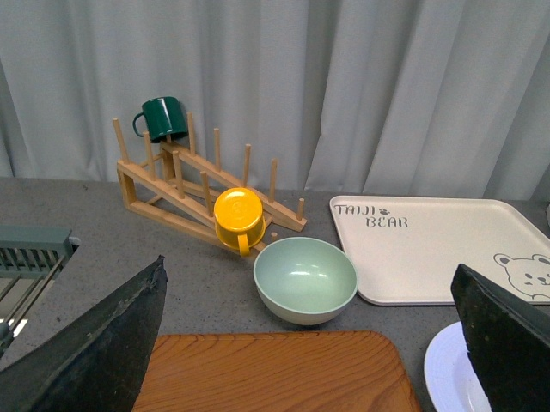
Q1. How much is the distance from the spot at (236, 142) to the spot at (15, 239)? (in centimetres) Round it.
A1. 41

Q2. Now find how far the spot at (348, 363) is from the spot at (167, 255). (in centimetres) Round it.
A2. 32

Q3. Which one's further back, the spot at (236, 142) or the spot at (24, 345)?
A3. spot at (236, 142)

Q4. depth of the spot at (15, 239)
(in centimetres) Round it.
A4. 56

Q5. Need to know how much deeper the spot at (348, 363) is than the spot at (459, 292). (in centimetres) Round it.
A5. 30

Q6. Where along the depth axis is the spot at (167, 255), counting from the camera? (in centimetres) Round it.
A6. 55

